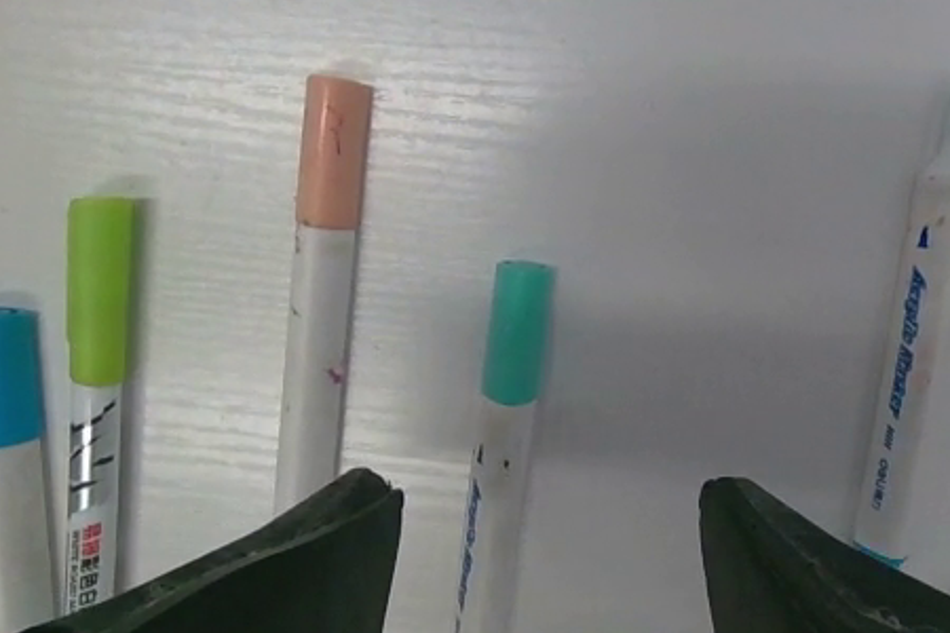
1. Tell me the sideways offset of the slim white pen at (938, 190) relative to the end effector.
8.3 centimeters right
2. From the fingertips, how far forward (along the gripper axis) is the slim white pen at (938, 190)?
6.4 centimeters
